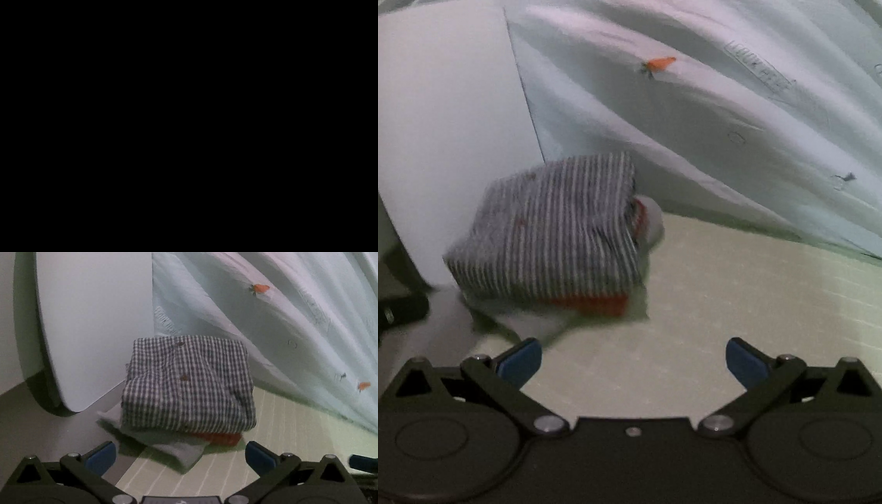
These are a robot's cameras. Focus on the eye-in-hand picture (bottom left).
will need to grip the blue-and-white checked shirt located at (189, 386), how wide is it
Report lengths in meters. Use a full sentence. The width across the blue-and-white checked shirt located at (189, 386) works out to 0.231 meters.
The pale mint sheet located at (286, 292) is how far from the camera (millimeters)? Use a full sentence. The camera sees the pale mint sheet located at (286, 292) at a depth of 403 millimeters.
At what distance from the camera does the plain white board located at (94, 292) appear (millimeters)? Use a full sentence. From the viewpoint of this photo, the plain white board located at (94, 292) is 353 millimeters away.
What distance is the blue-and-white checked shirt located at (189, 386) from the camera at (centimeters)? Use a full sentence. From where the picture was taken, the blue-and-white checked shirt located at (189, 386) is about 31.9 centimeters away.
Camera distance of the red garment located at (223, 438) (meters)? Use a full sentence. Along the camera's viewing axis, the red garment located at (223, 438) is 0.345 meters out.
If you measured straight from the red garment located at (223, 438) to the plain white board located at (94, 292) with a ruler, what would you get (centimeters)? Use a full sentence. Measured point to point, the red garment located at (223, 438) and the plain white board located at (94, 292) are 40.2 centimeters apart.
